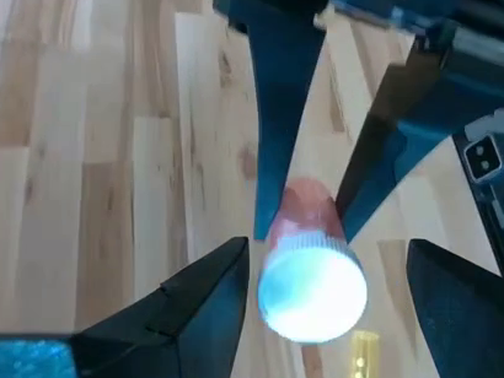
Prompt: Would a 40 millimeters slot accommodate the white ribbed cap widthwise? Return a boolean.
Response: True

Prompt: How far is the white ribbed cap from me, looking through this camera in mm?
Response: ~102 millimeters

